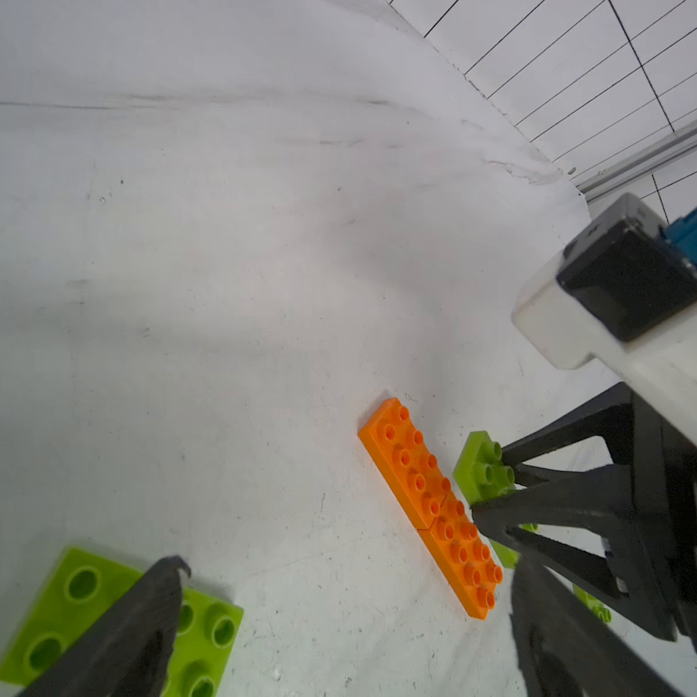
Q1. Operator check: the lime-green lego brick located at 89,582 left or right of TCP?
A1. Left

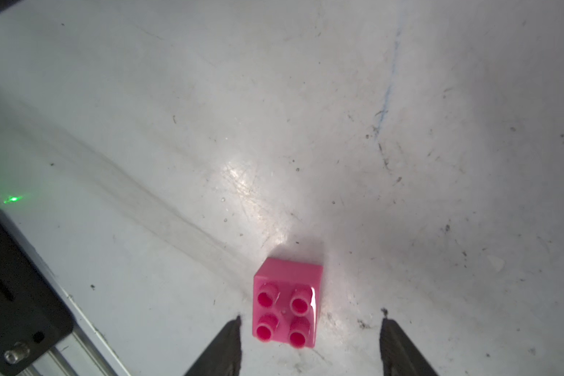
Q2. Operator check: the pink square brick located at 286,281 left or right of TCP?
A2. Left

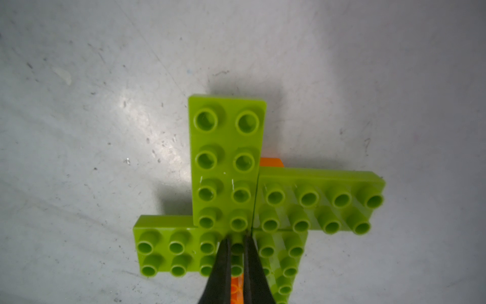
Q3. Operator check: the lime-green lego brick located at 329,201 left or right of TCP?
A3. Right

